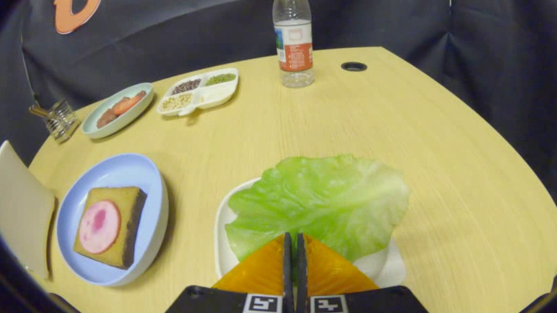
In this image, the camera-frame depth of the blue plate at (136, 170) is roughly ten inches.
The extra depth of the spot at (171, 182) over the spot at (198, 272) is four inches.
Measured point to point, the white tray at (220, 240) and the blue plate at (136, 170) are seven inches apart.
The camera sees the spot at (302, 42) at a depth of twelve inches.
